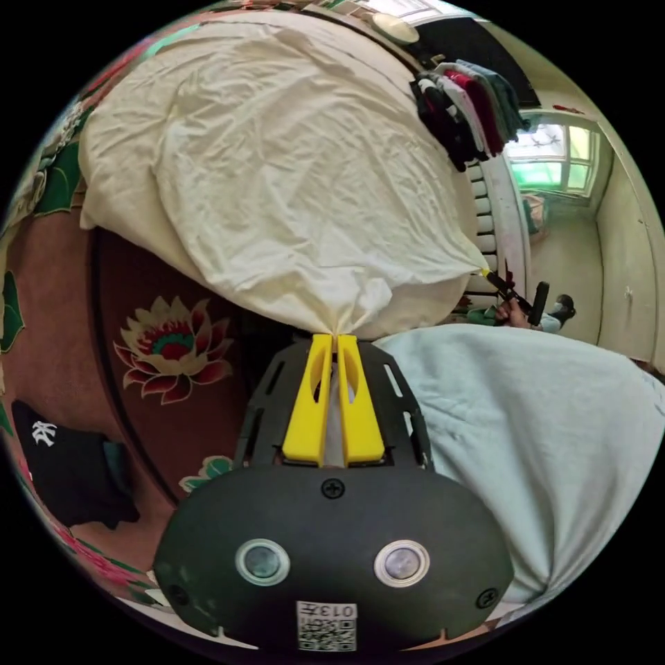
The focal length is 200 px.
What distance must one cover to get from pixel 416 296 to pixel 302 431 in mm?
355

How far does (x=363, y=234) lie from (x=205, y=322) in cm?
24.9

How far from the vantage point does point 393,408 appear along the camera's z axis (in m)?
0.076

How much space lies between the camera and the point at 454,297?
0.491 metres

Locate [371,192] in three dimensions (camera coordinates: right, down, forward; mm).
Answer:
(54, -222, 247)

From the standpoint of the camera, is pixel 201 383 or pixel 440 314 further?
pixel 440 314

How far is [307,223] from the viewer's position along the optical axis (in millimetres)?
209

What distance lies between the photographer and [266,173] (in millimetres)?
158

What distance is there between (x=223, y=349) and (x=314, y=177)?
253 mm

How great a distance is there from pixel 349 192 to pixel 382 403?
0.269 meters

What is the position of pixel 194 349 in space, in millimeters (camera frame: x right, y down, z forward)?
(-186, 15, 215)

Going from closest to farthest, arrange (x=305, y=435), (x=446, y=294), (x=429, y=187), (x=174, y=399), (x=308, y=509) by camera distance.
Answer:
(x=308, y=509) → (x=305, y=435) → (x=174, y=399) → (x=429, y=187) → (x=446, y=294)

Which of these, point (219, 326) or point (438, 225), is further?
point (438, 225)

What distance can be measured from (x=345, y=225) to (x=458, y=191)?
590 millimetres

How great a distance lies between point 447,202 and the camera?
0.409 meters

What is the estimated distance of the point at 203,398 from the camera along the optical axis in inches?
8.85

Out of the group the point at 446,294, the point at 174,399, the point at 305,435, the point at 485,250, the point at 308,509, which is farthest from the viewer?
the point at 485,250

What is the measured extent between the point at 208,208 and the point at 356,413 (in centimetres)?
21.3

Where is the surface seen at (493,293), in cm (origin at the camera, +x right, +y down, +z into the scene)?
(93.5, -26.4, 91.3)

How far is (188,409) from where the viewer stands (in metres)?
0.212

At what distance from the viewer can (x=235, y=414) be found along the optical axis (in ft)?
0.841

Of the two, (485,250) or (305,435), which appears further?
(485,250)

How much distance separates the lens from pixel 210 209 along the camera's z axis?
14.0 cm
